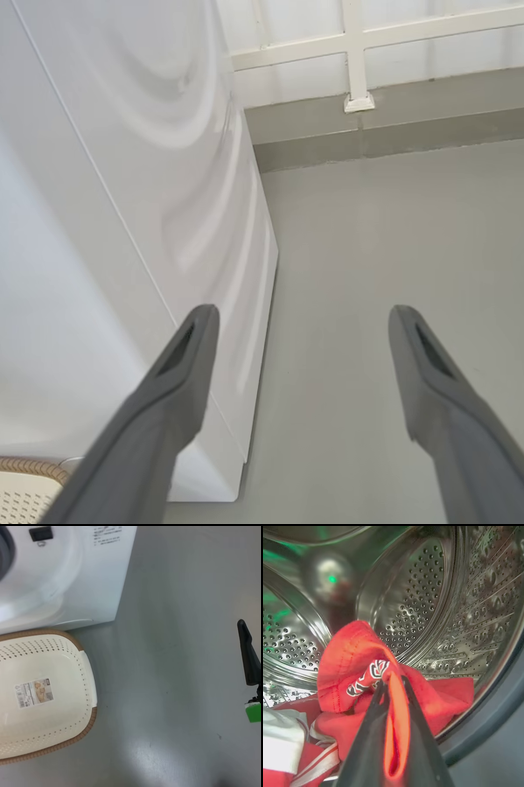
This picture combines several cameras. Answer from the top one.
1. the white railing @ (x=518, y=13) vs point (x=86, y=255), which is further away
the white railing @ (x=518, y=13)
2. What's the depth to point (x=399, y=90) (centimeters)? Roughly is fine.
roughly 105 cm
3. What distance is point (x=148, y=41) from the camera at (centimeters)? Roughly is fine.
roughly 33 cm
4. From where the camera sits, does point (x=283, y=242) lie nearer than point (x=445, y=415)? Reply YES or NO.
NO
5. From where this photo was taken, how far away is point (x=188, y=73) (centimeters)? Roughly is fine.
roughly 41 cm
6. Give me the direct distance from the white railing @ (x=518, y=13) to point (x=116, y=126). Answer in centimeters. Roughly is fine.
roughly 95 cm
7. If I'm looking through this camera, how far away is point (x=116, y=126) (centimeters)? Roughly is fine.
roughly 28 cm
